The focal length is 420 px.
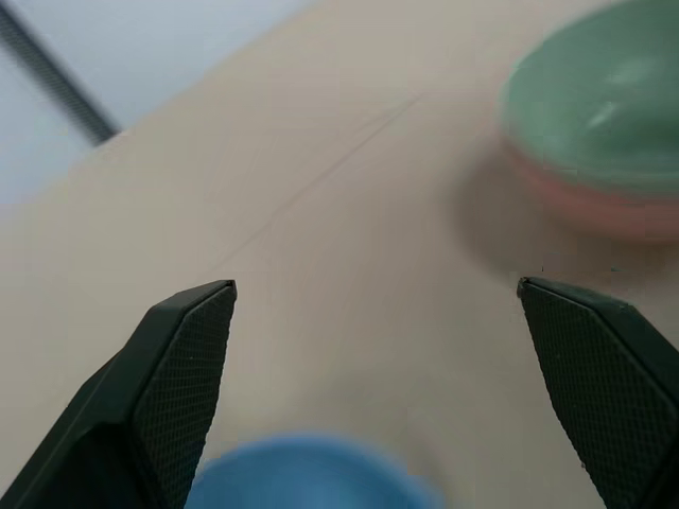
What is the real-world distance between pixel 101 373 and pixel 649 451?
0.082 metres

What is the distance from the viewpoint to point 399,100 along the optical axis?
35.4cm

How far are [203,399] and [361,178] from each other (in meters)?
0.250

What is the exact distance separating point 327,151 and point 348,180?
5.2cm

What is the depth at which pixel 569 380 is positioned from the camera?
80 millimetres

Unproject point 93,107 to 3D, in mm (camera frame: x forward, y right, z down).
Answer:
(682, -405, -246)

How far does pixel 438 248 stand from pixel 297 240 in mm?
104

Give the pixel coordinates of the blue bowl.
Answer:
[308,471]

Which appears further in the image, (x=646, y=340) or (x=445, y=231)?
(x=445, y=231)

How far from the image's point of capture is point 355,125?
358 millimetres

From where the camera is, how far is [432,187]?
269mm

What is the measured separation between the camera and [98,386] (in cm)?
6.0

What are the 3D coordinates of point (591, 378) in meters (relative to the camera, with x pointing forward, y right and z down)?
(0.073, 0.044, 0.022)

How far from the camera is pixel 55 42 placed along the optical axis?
0.620m

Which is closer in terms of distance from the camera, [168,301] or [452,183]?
[168,301]

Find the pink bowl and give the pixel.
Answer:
(601, 211)

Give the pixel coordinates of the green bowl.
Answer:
(601, 102)

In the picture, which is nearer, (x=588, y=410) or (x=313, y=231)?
(x=588, y=410)

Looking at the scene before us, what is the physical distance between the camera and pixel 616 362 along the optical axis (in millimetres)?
67

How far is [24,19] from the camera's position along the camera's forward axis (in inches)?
22.81
